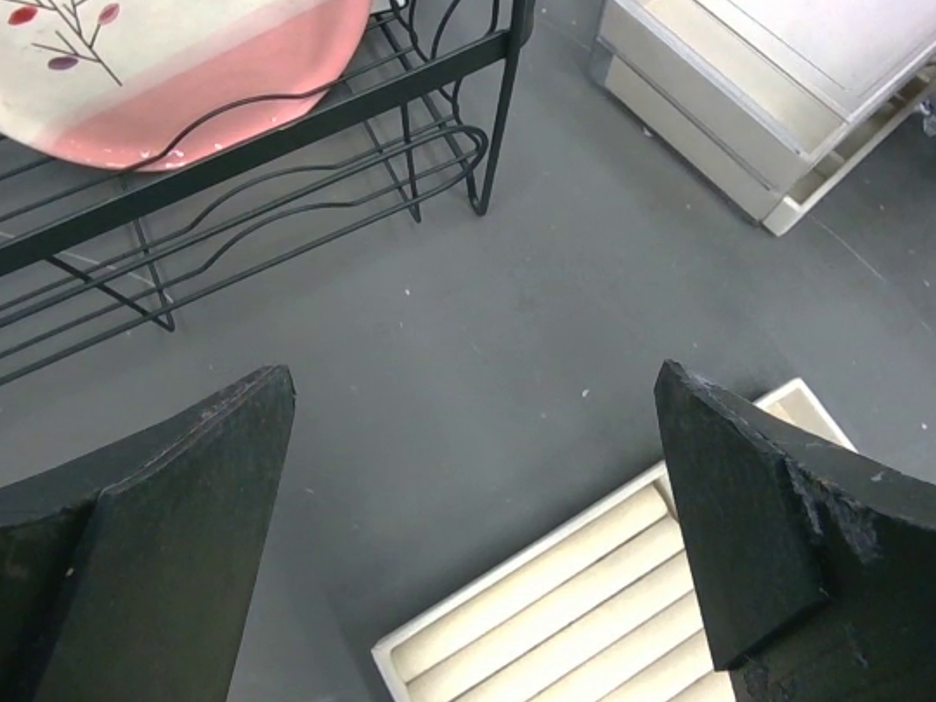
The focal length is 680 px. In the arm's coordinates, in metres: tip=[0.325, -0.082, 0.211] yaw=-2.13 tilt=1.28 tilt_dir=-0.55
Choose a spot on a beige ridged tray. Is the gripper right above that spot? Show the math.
Beige ridged tray: pixel (586, 623)
Where the gripper would land: (486, 492)
Offset right in the picture ≈ 0.044 m
Offset up in the picture ≈ -0.056 m
Picture right, in the arm's axes = (cos(yaw), sin(yaw)) = (cos(-2.13), sin(-2.13)) = (-0.531, -0.848)
Picture up, in the arm's axes = (-sin(yaw), cos(yaw)) = (0.848, -0.531)
Move = offset right × picture right + offset up × picture up = 0.044 × (-0.531, -0.848) + (-0.056) × (0.848, -0.531) = (-0.071, -0.008) m
Target = tip + move = (0.325, -0.082) + (-0.071, -0.008) = (0.254, -0.090) m
Length of the move = √((-0.071)² + (-0.008)²) = 0.071 m
Lined up (within 0.02 m)? 0.071 ≥ 0.02, so no
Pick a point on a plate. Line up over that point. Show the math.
Plate: pixel (94, 16)
Where the gripper would land: (486, 492)
Offset right in the picture ≈ -0.177 m
Offset up in the picture ≈ 0.198 m
Picture right, in the arm's axes = (cos(yaw), sin(yaw)) = (cos(-2.13), sin(-2.13)) = (-0.531, -0.848)
Picture up, in the arm's axes = (-sin(yaw), cos(yaw)) = (0.848, -0.531)
Move = offset right × picture right + offset up × picture up = -0.177 × (-0.531, -0.848) + 0.198 × (0.848, -0.531) = (0.262, 0.045) m
Target = tip + move = (0.325, -0.082) + (0.262, 0.045) = (0.587, -0.037) m
Length of the move = √(0.262² + 0.045²) = 0.266 m
Lined up already (within 0.02 m)? 0.266 ≥ 0.02, so no
